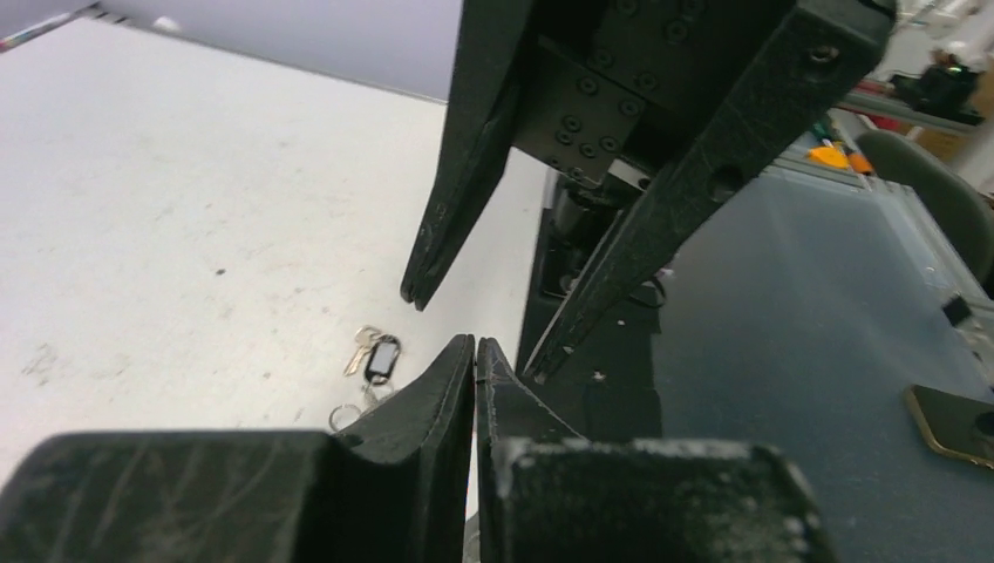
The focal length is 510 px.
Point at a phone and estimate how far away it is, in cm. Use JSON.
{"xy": [954, 419], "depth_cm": 48.2}
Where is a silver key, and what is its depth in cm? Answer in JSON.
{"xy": [367, 337], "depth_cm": 44.1}
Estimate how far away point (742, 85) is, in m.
0.118
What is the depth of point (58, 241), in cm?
45.2
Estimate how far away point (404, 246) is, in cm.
52.3
